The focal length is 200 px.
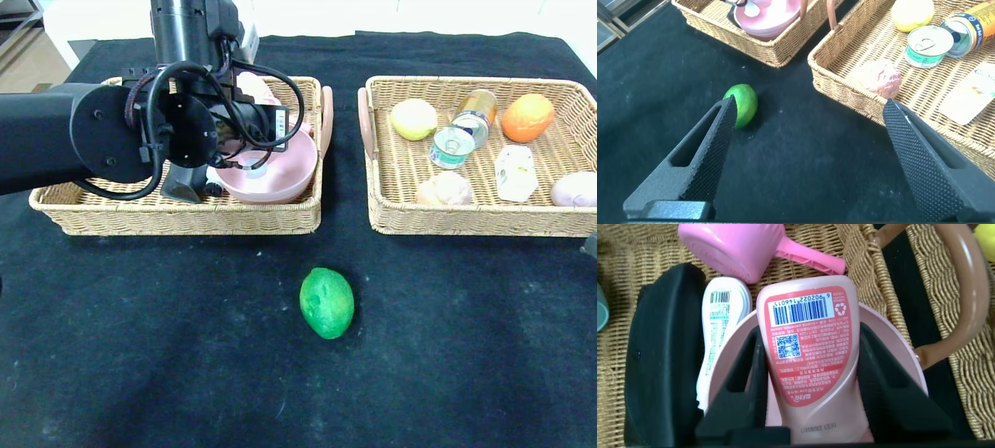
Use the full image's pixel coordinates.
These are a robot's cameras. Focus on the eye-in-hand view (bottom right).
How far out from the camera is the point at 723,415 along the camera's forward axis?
6.8 centimetres

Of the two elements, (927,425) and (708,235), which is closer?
(927,425)

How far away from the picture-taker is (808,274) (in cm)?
24.0

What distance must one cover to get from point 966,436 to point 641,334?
333 millimetres

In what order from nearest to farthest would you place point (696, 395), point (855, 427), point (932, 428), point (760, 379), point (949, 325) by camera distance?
point (932, 428) < point (760, 379) < point (855, 427) < point (696, 395) < point (949, 325)

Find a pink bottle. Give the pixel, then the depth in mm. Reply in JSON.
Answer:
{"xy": [811, 379], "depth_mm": 99}

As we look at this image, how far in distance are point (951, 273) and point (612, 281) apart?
1.238 feet

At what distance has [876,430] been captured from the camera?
8.2cm

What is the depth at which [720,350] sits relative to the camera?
0.14 meters

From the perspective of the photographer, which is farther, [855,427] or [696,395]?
[696,395]

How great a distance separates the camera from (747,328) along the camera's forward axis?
0.15 meters

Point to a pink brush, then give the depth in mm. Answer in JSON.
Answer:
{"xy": [740, 252], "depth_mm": 168}

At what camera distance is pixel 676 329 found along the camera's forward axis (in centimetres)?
18.4

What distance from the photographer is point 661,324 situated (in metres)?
0.18

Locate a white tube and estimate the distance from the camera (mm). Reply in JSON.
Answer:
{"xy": [721, 330], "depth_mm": 184}

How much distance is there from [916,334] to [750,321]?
0.19 m

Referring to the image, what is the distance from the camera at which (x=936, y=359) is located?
0.452 ft

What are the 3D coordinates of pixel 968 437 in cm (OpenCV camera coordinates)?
(17.8, 10.3, 20.2)

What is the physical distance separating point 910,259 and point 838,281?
212 millimetres

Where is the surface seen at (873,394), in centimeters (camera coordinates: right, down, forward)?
(3.5, 2.5, 8.5)
